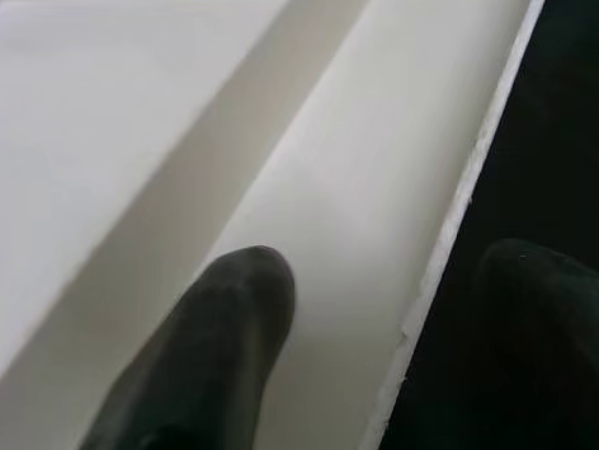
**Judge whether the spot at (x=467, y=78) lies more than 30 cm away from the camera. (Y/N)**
N.

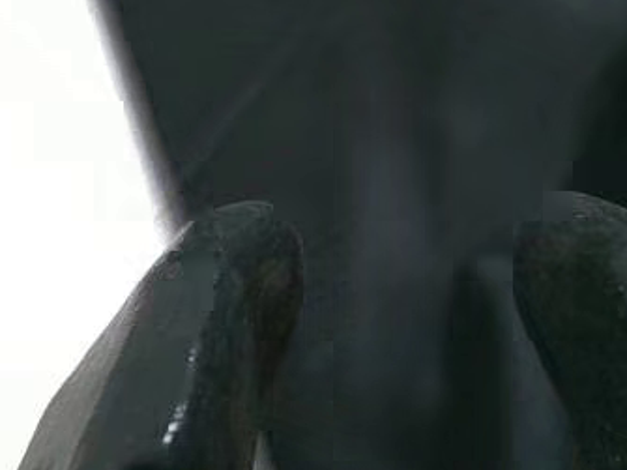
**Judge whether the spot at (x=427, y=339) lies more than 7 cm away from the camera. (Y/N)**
Y.

